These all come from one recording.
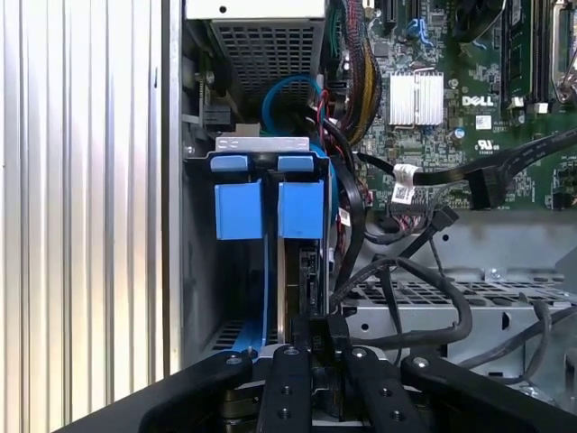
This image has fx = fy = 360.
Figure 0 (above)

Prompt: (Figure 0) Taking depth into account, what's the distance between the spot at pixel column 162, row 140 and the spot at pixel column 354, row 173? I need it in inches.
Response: roughly 4.8 inches

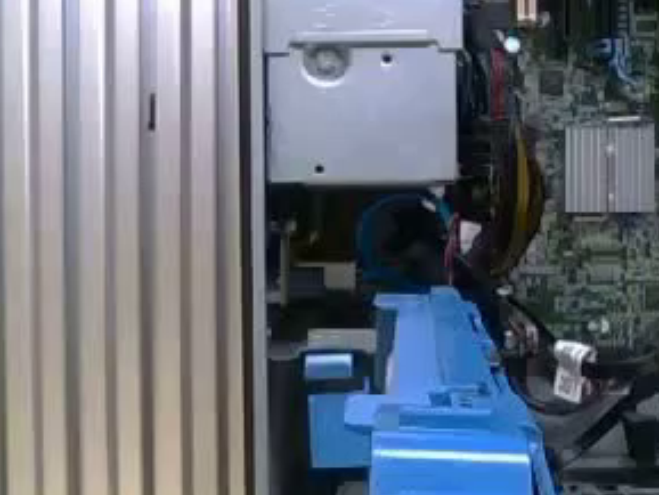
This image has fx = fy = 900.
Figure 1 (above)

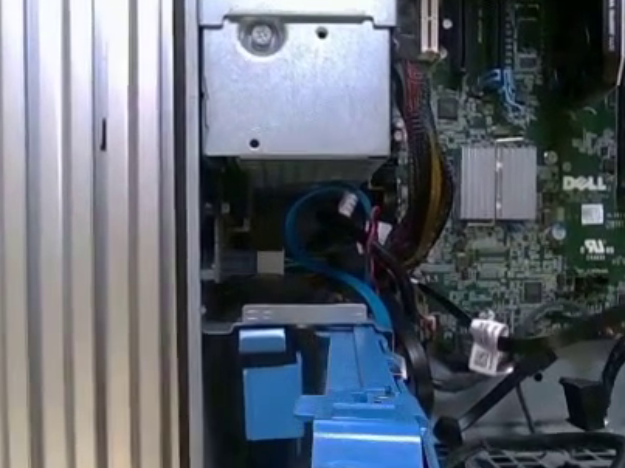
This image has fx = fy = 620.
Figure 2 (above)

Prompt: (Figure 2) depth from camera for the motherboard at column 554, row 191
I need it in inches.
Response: roughly 14.1 inches

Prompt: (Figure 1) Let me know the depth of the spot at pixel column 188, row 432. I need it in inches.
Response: roughly 18.6 inches

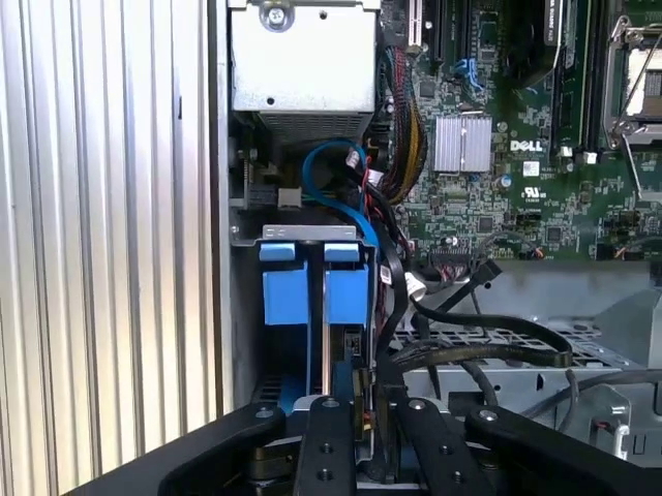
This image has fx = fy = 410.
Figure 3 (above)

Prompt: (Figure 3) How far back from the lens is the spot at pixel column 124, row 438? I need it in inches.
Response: roughly 14.2 inches

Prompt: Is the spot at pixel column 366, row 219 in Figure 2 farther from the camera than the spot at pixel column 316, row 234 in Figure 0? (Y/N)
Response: Y

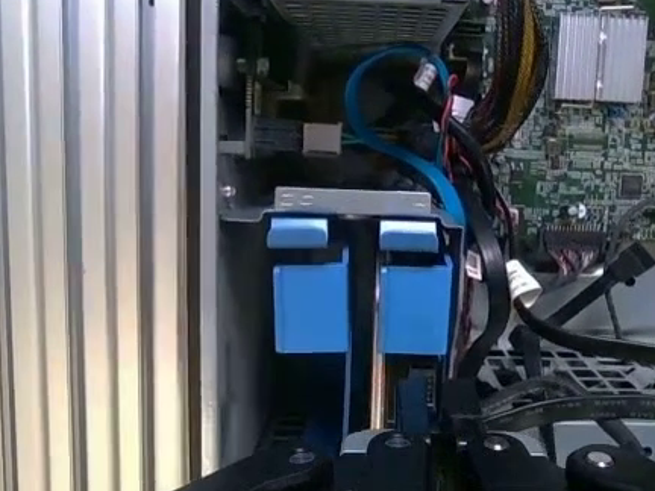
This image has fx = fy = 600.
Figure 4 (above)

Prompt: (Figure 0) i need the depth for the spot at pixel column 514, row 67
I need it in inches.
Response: roughly 11.1 inches

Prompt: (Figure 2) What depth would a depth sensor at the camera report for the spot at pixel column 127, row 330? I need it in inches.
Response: roughly 14.3 inches

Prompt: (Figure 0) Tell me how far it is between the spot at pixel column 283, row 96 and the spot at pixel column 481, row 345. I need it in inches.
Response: roughly 8.0 inches

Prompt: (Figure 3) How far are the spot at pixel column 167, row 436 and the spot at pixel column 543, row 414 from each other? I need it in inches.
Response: roughly 12.1 inches

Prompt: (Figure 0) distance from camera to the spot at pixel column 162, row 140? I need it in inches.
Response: roughly 6.1 inches

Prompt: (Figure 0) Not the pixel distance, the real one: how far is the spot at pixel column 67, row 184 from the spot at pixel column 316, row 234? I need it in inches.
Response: roughly 10.6 inches

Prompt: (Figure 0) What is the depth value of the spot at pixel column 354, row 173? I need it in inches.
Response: roughly 9.0 inches

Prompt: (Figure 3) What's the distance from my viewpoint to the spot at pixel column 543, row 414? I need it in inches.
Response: roughly 10.1 inches

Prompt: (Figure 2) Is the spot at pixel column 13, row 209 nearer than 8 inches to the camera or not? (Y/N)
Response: N

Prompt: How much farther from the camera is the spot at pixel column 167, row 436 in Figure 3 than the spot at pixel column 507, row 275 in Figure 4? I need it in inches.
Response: 6.3 inches

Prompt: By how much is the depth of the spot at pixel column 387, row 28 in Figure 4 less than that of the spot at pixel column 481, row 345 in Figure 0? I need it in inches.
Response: 1.5 inches

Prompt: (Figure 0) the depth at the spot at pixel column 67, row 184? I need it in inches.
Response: roughly 12.7 inches

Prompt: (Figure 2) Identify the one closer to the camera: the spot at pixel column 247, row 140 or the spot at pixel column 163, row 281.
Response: the spot at pixel column 247, row 140

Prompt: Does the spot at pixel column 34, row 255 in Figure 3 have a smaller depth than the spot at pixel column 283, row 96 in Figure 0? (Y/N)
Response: N

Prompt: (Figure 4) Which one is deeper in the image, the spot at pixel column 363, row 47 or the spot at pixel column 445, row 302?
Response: the spot at pixel column 363, row 47

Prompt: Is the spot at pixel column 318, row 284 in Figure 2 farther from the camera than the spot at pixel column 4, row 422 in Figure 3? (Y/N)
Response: N

